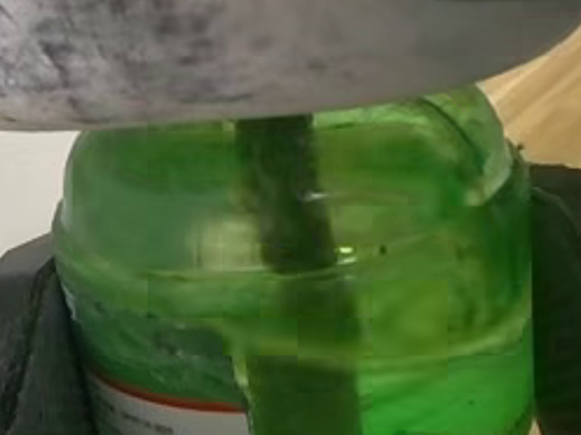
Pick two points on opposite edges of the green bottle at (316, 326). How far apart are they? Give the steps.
Actual size: about 3.9 cm
Opposite edges: (82, 354), (529, 302)
Apparent size = sqrt((529 - 82)^2 + (354 - 302)^2) = 450 px
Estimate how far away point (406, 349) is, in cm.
7.3
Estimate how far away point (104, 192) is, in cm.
7.6
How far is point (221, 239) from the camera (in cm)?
7.1
